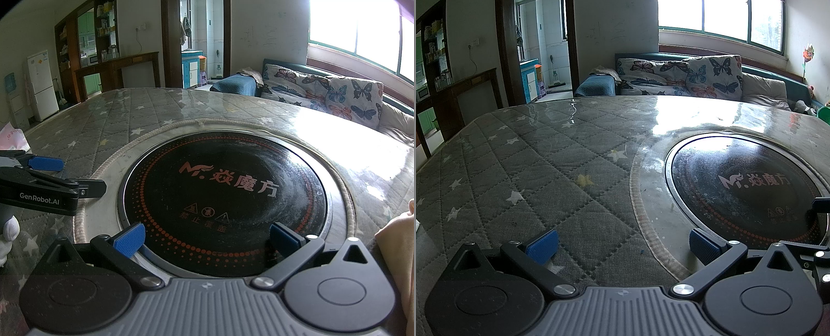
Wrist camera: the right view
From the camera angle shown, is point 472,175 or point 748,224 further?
point 472,175

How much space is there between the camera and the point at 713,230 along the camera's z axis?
0.16m

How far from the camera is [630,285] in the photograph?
0.12 metres

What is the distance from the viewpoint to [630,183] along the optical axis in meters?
0.22

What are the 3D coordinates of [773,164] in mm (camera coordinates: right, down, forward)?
(226, -10, 245)

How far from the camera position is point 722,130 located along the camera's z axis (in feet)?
1.08

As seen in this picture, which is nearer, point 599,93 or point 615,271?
point 615,271

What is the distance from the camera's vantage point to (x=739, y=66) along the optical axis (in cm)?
149.2

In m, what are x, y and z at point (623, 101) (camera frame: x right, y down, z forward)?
(0.001, -0.154, 0.457)

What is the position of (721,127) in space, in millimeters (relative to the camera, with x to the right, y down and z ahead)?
(180, -78, 341)

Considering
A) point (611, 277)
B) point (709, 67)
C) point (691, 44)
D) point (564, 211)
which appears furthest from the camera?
point (691, 44)

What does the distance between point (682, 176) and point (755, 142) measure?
0.18 metres

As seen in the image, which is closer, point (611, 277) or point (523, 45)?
point (611, 277)

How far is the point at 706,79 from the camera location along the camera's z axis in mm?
1554

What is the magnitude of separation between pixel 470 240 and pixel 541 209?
84mm

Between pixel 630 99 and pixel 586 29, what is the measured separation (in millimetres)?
1644

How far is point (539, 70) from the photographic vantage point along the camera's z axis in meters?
3.08

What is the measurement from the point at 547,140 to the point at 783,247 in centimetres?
31.8

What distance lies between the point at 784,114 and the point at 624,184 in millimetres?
561

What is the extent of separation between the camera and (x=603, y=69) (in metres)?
1.66

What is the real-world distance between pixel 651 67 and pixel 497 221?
5.562 feet

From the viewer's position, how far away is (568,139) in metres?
0.30

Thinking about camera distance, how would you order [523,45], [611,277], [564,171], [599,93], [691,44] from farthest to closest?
[523,45], [691,44], [599,93], [564,171], [611,277]
